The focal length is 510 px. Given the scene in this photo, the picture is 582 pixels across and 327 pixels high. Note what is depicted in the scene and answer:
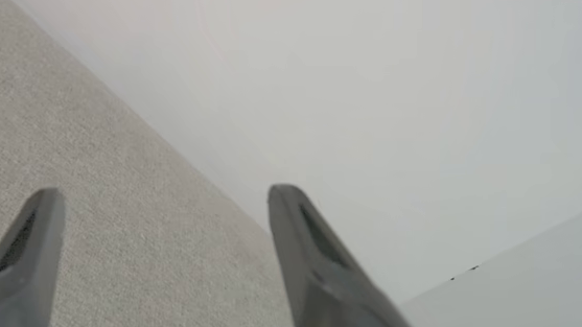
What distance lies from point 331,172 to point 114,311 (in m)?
0.505

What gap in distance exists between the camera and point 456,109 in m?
0.708

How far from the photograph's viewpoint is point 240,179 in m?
0.714

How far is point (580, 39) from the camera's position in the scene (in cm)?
68.2

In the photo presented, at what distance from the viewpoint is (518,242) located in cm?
89.2

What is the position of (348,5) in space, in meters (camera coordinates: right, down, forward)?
(0.063, -0.177, 0.590)

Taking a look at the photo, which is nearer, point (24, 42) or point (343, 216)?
point (24, 42)

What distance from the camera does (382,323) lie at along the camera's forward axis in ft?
0.237

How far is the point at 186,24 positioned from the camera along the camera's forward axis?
1.843ft

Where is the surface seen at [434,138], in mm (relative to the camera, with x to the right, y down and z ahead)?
(183, -35, 730)

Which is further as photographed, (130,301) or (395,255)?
(395,255)

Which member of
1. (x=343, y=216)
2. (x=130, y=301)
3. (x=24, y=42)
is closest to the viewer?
(x=130, y=301)

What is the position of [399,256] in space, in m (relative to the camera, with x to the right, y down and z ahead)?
(0.162, 0.142, 0.863)

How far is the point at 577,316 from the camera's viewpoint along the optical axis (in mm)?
978

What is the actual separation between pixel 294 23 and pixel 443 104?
0.755ft

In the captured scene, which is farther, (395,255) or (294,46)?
(395,255)

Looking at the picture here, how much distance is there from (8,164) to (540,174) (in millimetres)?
742

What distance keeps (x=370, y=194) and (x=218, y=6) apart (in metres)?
0.357

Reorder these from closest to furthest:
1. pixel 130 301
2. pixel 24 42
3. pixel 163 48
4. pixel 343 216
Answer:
pixel 130 301 → pixel 24 42 → pixel 163 48 → pixel 343 216

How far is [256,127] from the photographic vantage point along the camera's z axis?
669 millimetres

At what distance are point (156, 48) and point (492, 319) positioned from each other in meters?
0.741

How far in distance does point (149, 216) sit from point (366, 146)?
438mm

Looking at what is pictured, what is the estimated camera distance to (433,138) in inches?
28.73
